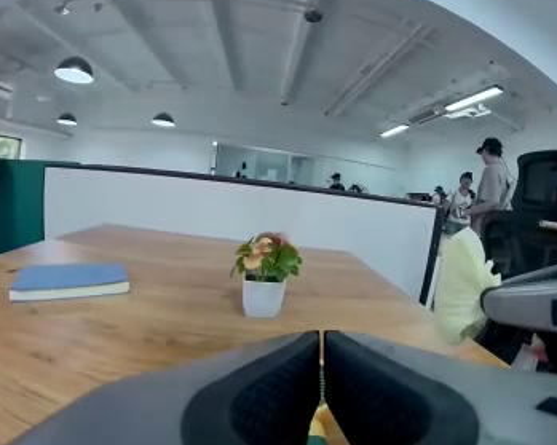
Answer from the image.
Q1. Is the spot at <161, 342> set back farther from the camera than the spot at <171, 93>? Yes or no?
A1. no

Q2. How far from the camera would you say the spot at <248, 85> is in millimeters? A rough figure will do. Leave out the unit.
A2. 4914

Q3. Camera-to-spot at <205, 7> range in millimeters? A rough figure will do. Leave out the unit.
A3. 2769

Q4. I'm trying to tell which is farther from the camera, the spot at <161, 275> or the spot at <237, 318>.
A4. spot at <161, 275>

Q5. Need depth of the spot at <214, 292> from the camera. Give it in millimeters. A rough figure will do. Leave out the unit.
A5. 476

